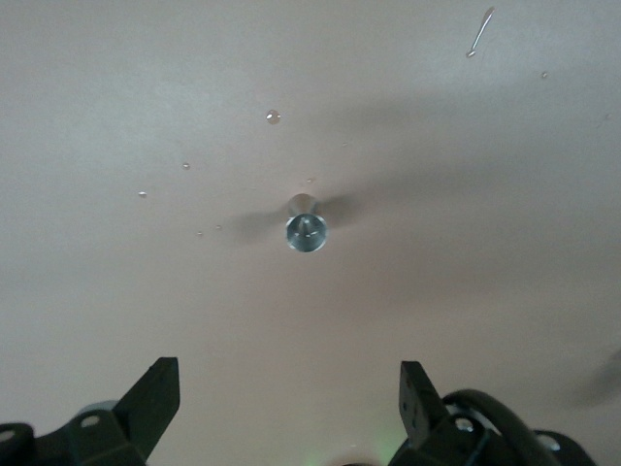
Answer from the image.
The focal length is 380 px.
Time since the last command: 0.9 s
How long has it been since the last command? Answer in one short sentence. It has been 0.9 s since the last command.
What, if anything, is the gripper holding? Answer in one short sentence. The gripper isn't holding anything.
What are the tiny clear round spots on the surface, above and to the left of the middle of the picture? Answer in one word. Droplets
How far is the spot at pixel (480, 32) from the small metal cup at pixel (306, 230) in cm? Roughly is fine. 34
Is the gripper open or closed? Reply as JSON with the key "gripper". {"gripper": "open"}
